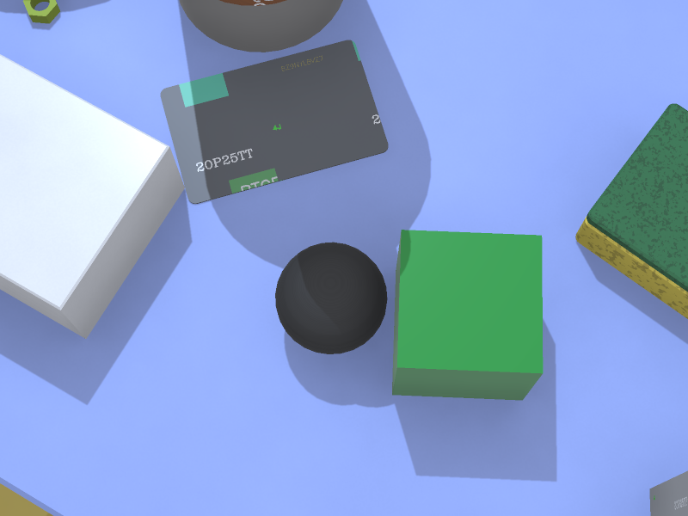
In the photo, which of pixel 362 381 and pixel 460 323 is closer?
pixel 460 323

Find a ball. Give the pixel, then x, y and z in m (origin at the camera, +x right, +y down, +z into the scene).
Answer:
(331,298), at (-0.005, 0.015, 0.436)

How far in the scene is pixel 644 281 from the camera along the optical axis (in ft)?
1.551

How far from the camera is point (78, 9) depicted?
51.9cm

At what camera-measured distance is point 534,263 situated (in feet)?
1.414

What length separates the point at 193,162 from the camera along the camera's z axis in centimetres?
49.7

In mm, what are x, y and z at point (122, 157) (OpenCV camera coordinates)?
(-83, -38, 449)

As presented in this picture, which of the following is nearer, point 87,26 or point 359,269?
point 359,269

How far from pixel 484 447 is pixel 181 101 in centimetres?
19.1

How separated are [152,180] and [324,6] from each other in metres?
0.110

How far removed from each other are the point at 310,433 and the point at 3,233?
0.454ft

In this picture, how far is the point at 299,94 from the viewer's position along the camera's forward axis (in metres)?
0.506

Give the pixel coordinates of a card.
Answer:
(273, 121)

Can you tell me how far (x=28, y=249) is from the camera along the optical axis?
1.438 feet

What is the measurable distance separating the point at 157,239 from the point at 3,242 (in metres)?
0.069

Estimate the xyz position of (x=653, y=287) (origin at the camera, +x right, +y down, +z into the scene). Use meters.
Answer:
(0.122, 0.012, 0.472)

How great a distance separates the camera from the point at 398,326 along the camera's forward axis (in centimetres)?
42.4

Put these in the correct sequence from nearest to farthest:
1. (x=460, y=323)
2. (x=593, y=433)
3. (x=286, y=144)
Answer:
1. (x=460, y=323)
2. (x=593, y=433)
3. (x=286, y=144)

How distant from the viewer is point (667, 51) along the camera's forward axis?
512mm
